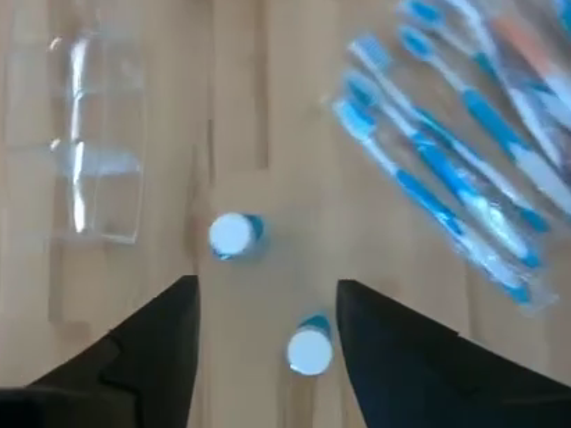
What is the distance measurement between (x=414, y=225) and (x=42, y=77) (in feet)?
1.043

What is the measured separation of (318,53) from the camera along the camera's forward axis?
1.144 feet

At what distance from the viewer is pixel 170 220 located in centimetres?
33.4

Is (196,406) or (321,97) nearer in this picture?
(196,406)

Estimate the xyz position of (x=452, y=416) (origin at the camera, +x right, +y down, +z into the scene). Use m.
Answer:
(0.022, 0.028, 0.064)

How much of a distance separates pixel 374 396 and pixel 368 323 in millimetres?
14

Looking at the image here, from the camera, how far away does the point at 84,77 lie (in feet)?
1.155

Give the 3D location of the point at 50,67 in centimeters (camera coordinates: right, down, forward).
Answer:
(-19.6, -12.3, 35.4)

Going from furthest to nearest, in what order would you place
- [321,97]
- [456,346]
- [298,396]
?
[321,97], [298,396], [456,346]

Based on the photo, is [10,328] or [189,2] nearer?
[10,328]

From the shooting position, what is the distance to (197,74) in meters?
0.350

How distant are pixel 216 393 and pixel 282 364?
0.052 m

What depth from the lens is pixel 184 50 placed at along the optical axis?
0.353m

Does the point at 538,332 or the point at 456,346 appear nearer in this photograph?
the point at 456,346

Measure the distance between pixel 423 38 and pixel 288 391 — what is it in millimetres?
269

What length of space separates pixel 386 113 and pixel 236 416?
240 millimetres

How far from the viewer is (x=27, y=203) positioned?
13.33 inches

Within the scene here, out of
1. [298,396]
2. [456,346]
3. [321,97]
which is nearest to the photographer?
[456,346]

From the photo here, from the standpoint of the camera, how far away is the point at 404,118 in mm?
333

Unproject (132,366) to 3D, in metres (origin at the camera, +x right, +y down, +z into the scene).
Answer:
(-0.022, 0.022, 0.062)

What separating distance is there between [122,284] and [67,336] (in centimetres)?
5.9

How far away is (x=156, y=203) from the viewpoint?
0.336 metres

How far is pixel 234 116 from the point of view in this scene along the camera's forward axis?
0.344m
